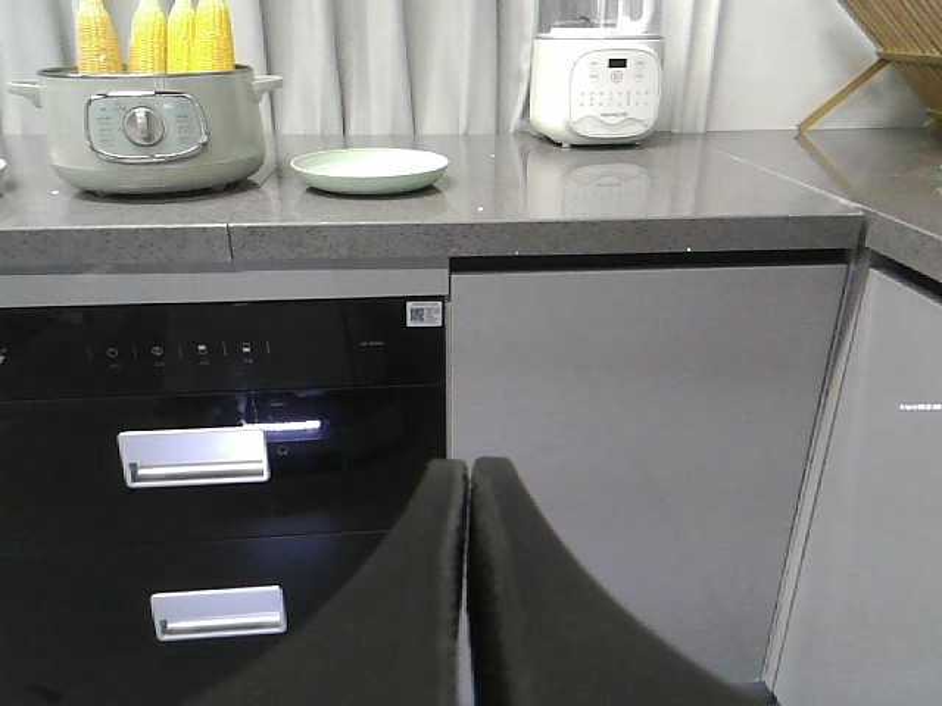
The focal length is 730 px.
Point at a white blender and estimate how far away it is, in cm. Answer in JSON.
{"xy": [596, 72], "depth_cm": 113.0}
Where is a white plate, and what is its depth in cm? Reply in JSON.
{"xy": [390, 177], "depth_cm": 83.8}
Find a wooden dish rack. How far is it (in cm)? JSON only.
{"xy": [904, 28], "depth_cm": 116.9}
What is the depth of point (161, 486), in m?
0.87
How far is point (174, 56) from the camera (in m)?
0.93
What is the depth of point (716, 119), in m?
1.39
